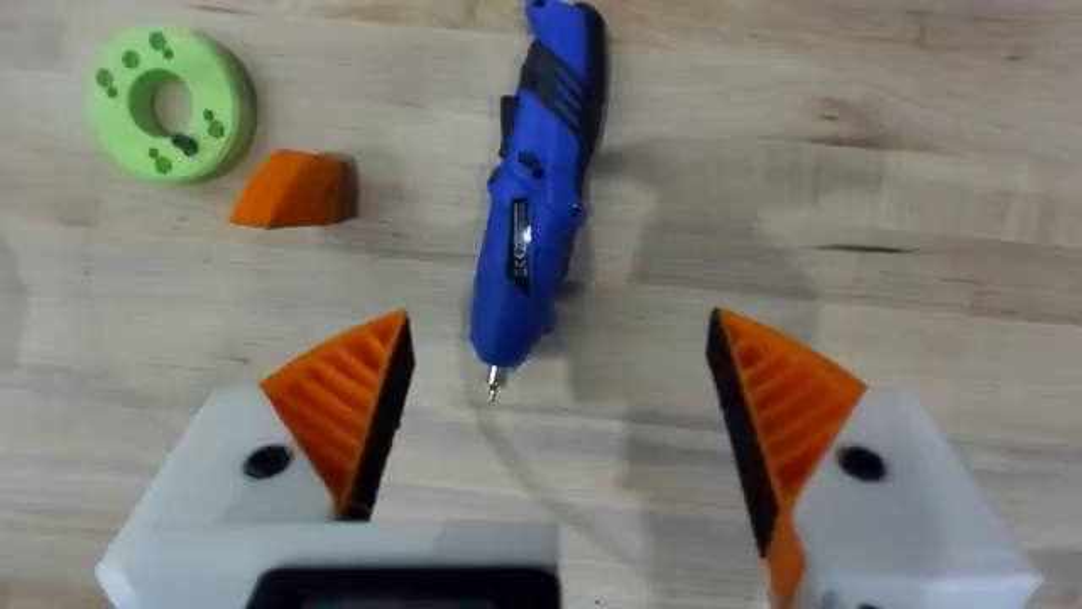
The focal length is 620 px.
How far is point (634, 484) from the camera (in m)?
0.393
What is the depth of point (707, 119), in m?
0.360
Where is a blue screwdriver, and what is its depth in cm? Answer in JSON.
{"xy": [553, 110], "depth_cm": 32.7}
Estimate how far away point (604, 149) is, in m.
0.365
